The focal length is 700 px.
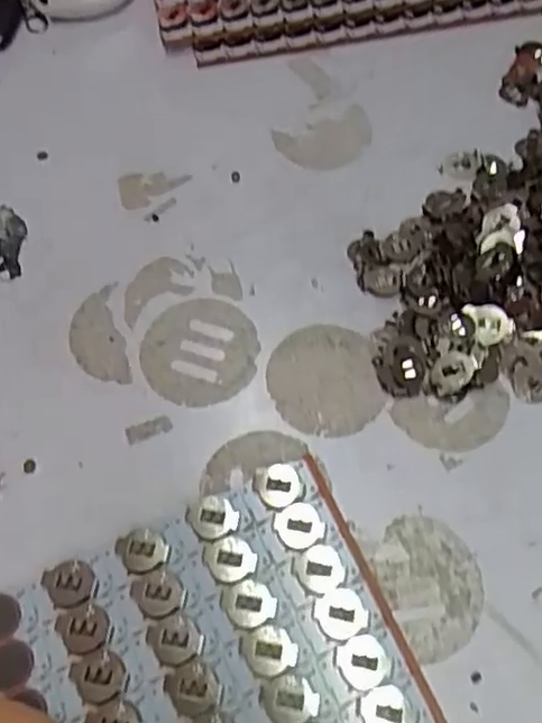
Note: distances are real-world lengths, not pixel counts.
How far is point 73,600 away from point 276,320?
0.484ft

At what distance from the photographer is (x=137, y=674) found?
26.5cm

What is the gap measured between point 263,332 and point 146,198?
0.324ft

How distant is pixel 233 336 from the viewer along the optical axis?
327 mm

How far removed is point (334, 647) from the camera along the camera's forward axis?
0.264m

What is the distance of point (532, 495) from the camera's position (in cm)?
29.2

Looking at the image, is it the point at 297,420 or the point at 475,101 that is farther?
the point at 475,101

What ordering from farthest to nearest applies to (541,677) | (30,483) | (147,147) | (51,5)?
(51,5) > (147,147) > (30,483) > (541,677)

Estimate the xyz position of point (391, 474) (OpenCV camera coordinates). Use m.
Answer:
(0.051, 0.047, 0.298)

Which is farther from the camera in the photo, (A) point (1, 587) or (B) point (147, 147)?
(B) point (147, 147)

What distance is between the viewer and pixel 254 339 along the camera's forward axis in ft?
1.075

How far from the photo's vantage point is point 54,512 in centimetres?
29.3

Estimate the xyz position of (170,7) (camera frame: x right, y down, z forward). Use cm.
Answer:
(-5.9, -20.8, 40.7)

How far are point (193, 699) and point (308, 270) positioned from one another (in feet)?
0.633

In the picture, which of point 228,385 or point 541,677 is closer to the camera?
point 541,677

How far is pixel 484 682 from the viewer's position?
263mm

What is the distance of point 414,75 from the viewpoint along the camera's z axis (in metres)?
0.392

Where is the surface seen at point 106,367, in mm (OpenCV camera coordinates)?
(-75, 3, 321)

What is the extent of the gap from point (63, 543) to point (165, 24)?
29.3 centimetres

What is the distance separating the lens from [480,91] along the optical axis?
38.3 cm

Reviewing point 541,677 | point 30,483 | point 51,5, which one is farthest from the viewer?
point 51,5

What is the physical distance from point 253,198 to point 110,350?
10.9 cm

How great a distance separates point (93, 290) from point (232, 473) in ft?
0.381
